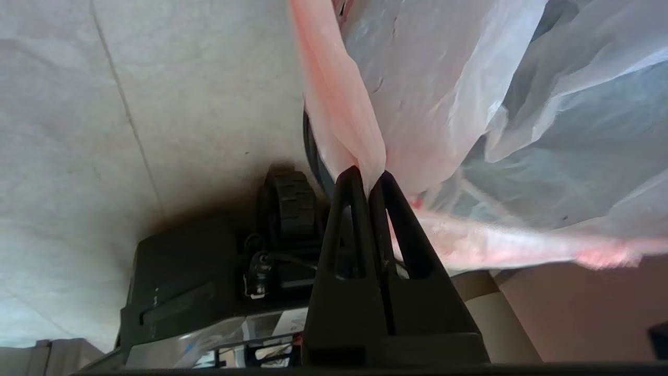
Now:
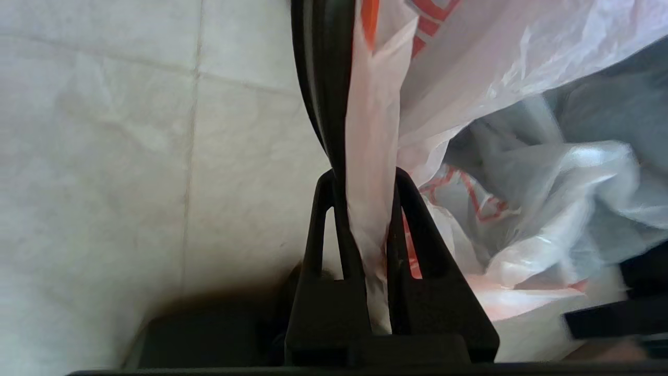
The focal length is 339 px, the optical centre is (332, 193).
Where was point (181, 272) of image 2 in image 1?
[155, 195]
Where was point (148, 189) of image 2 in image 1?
[84, 113]
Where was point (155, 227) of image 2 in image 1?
[110, 153]
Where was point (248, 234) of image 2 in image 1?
[208, 147]
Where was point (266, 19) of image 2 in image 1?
out of view
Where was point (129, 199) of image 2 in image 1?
[69, 127]
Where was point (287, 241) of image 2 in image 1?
[251, 149]
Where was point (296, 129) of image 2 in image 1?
[221, 18]
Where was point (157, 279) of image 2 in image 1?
[134, 204]
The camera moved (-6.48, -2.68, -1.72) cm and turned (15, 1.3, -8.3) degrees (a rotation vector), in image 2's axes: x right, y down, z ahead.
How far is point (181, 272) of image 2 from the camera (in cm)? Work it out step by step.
In image 1: (155, 195)
Lens distortion: small
Without the rotation = (155, 195) rotated by (-15, -1.3, 8.3) degrees = (135, 258)
Shift in x = 135 − 181 = -46 px
Pixels from centre = 135 − 332 = -197 px
Depth = (focal length × move right − pixels from centre × move ahead) ÷ shift = (339 × (-6.48) − (-197) × (-1.72)) ÷ (-46) = (-2196.72 − 338.84) ÷ (-46) = -2535.56 ÷ (-46) = 55.1 cm
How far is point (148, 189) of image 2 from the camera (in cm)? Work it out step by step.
In image 1: (84, 113)
Lens distortion: small
Without the rotation = (84, 113) rotated by (-15, -1.3, 8.3) degrees = (90, 168)
Shift in x = 90 − 148 = -58 px
Pixels from centre = 90 − 332 = -242 px
Depth = (focal length × move right − pixels from centre × move ahead) ÷ shift = (339 × (-6.48) − (-242) × (-1.72)) ÷ (-58) = (-2196.72 − 416.24) ÷ (-58) = -2612.96 ÷ (-58) = 45.1 cm
